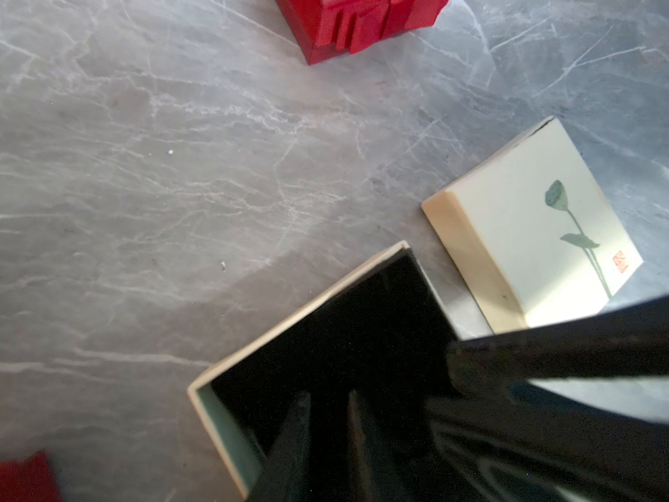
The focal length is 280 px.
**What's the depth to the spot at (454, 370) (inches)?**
3.4 in, roughly.

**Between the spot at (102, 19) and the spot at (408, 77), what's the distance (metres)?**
~0.153 m

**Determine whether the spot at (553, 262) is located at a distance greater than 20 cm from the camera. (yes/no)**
no

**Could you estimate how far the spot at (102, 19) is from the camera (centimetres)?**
Depth: 12.4 cm.

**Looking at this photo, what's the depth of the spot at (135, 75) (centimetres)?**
Depth: 12.4 cm.

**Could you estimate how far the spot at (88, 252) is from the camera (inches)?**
I'd say 4.3 in.

